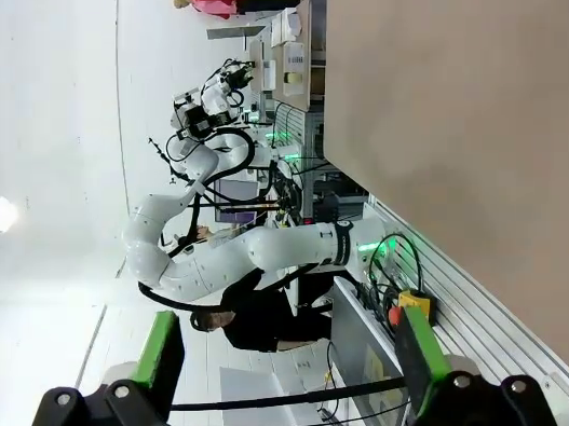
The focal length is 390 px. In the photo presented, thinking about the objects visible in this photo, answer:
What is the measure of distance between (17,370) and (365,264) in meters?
2.477

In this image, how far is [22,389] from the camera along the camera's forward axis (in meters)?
1.945

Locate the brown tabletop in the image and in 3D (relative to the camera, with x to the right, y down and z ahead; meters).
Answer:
[490,107], at (0.266, -0.135, 0.444)

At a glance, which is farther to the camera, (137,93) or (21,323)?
(137,93)

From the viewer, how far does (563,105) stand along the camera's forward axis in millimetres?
322

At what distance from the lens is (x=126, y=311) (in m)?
3.047

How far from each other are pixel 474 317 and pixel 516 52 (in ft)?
1.680

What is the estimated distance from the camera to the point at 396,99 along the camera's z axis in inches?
27.67

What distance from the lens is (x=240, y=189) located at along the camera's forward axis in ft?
8.993

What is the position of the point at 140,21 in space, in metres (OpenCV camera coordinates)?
(-1.459, -1.965, 3.484)

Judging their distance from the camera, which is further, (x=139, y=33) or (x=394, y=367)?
(x=139, y=33)

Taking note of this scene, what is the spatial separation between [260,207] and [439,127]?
215.6cm

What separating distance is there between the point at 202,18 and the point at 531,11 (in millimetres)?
3951

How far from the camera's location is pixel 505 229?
433 mm

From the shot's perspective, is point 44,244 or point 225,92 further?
point 44,244

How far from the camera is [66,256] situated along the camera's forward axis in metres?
3.818

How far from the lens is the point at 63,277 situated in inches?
132.87

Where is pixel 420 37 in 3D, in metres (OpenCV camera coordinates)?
(0.231, -0.296, 0.588)
